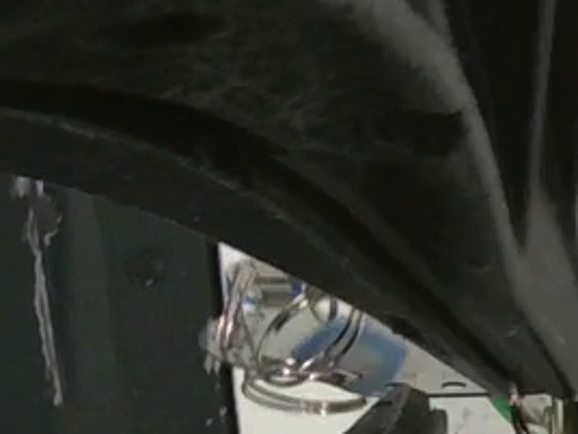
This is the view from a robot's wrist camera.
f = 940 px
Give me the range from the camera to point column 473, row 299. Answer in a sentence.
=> I'd estimate 11.4 centimetres.
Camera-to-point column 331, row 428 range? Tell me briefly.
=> Roughly 32.5 centimetres.
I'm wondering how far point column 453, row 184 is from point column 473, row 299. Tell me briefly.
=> roughly 2.7 centimetres
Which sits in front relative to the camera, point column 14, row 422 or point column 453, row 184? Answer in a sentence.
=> That would be point column 453, row 184.
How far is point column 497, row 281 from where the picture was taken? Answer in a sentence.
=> That's 10.9 centimetres.
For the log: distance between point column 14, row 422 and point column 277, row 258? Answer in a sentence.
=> My estimate is 28.2 centimetres.
